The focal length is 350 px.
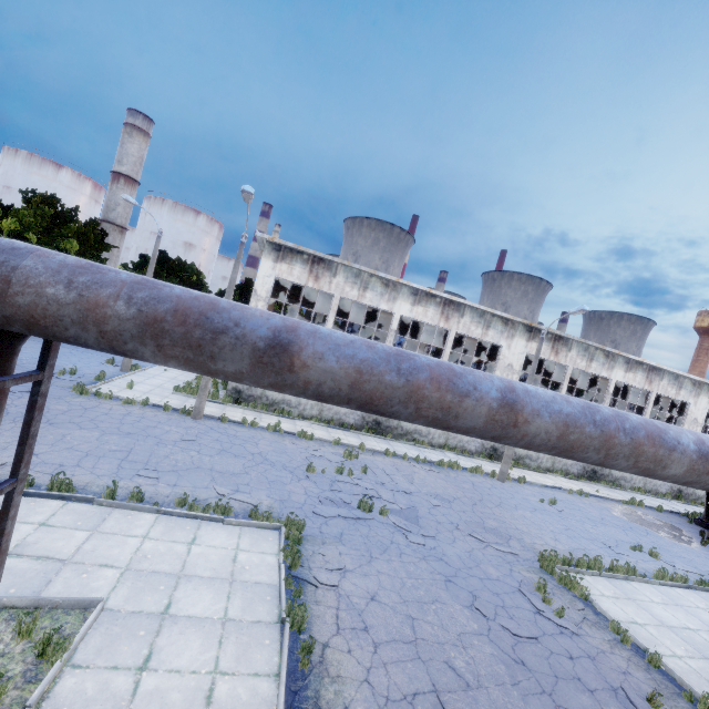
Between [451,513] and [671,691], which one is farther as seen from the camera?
[451,513]

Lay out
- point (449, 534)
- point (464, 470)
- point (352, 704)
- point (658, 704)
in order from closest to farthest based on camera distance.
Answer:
point (352, 704) → point (658, 704) → point (449, 534) → point (464, 470)

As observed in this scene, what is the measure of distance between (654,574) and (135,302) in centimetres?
1835

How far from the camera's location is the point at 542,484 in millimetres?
21844

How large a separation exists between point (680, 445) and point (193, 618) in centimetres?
750

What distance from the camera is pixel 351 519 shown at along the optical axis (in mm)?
11203

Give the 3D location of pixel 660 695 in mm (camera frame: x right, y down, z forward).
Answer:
(5940, 6606, 6875)

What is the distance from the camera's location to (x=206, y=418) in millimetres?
17203

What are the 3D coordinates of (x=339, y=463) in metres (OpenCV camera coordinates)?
(-0.67, 4.91, 15.95)

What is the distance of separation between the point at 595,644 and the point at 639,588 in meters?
5.21

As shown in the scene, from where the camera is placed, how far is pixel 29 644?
5039mm

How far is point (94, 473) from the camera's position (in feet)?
32.1

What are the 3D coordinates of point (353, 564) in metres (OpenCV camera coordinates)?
(-0.01, 5.28, 8.91)

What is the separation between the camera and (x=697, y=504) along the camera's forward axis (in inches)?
1154

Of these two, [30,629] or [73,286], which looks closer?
[73,286]

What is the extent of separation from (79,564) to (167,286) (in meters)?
7.22

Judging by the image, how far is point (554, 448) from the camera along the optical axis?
3.07m

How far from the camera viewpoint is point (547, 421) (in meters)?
2.96

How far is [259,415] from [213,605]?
13968mm

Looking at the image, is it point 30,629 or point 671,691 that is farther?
point 671,691

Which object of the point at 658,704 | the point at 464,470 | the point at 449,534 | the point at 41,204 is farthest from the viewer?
the point at 41,204

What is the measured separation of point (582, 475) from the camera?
26.5m

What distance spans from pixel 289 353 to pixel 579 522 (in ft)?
65.7
